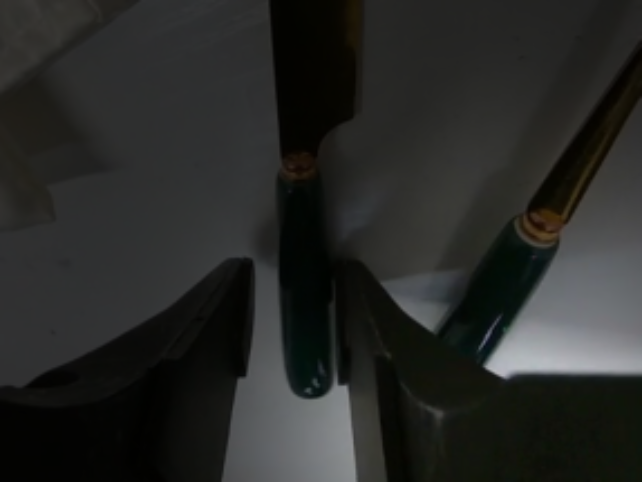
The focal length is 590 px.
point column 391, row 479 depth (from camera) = 6.4 cm
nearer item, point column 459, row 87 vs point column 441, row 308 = Point column 459, row 87
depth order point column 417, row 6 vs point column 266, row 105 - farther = Point column 266, row 105
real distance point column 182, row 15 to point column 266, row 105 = 2.4 cm
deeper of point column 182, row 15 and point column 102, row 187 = Point column 102, row 187
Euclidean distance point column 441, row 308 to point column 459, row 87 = 6.2 cm
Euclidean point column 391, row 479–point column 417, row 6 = 7.5 cm
